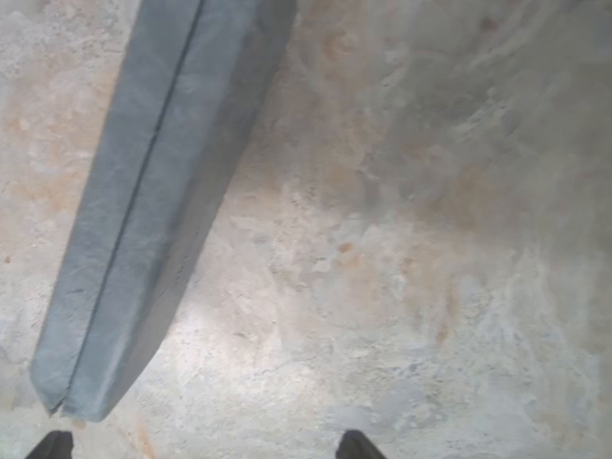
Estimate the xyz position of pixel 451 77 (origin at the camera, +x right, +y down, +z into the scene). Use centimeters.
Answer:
(5.5, -5.7, 17.0)

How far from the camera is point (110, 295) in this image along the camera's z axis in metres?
0.114

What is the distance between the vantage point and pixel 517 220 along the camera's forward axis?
0.181m

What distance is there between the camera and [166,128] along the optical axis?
0.105 m

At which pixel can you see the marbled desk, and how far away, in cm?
(437, 226), 18.1 cm

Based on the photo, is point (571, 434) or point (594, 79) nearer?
point (594, 79)

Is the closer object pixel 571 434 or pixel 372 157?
pixel 372 157

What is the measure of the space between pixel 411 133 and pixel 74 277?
143 mm

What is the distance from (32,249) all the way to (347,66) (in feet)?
0.598

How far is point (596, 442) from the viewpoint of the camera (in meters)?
0.198

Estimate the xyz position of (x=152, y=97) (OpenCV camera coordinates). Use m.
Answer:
(-0.045, -0.036, 0.103)

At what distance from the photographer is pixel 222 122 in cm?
11.5

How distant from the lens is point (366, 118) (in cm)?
17.2

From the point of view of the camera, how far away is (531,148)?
17.6cm

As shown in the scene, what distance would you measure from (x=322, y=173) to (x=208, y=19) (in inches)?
3.43

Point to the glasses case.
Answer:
(164, 154)

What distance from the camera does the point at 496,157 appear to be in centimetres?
17.6

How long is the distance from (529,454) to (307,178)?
0.150 meters
